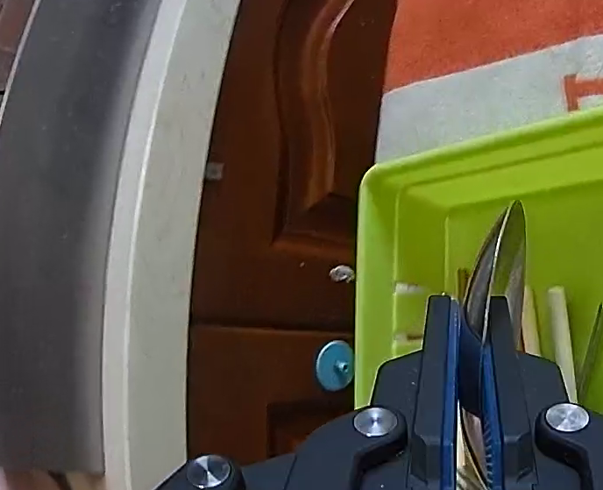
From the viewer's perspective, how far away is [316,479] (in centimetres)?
7.3

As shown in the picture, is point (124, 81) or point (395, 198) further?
point (124, 81)

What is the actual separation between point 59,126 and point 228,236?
0.422 ft

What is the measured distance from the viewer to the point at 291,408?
0.357 meters

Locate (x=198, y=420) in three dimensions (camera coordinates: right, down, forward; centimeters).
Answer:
(-6.8, 10.6, 31.5)

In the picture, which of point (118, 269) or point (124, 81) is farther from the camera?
point (124, 81)

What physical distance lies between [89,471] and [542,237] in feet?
0.980

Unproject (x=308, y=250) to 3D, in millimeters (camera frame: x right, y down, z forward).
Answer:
(5, 4, 374)

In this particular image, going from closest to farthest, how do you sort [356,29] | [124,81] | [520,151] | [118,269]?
[520,151] → [118,269] → [124,81] → [356,29]

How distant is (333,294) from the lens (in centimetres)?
38.3

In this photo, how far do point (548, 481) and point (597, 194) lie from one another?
0.457ft

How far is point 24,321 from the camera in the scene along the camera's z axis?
0.292 metres

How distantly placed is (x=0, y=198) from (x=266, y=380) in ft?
0.661

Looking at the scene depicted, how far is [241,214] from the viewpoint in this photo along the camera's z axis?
13.40 inches

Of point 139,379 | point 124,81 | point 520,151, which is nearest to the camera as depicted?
point 520,151

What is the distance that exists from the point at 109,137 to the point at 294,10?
0.522 feet

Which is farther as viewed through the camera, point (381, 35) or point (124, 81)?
point (381, 35)

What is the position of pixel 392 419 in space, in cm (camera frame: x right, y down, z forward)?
(1.3, 2.8, 8.2)

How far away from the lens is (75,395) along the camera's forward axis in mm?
308

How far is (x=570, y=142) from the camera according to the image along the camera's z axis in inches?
5.92

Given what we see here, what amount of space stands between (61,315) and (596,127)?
0.300m

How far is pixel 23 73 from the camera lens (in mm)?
291

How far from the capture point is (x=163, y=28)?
12.64 inches
